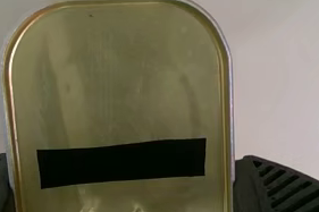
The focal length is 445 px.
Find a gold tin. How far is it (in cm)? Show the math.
Location: (124, 90)
Edges: (15, 191), (231, 183)
Size in the image = sqrt((231 - 15)**2 + (191 - 183)**2) = 216 px
True size ~ 5.6 cm
Depth = focal length * true size / size in the image = 445 * 5.6 / 216 = 11.5 cm
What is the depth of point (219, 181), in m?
0.118
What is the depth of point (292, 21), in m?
0.204
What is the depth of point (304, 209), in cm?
9.7
